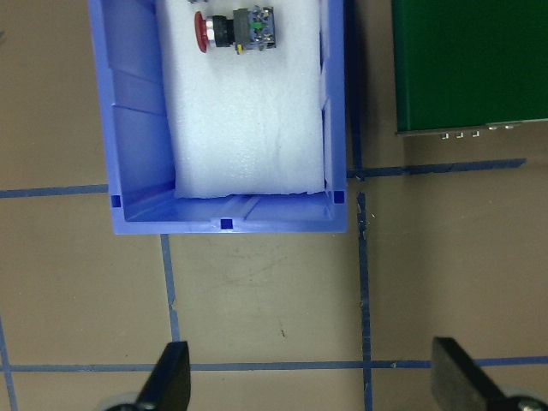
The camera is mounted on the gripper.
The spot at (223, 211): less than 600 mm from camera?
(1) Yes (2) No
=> (1) Yes
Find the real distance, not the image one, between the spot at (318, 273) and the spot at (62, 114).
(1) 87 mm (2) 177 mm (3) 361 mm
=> (3) 361 mm
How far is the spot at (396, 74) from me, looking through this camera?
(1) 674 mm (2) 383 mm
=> (2) 383 mm
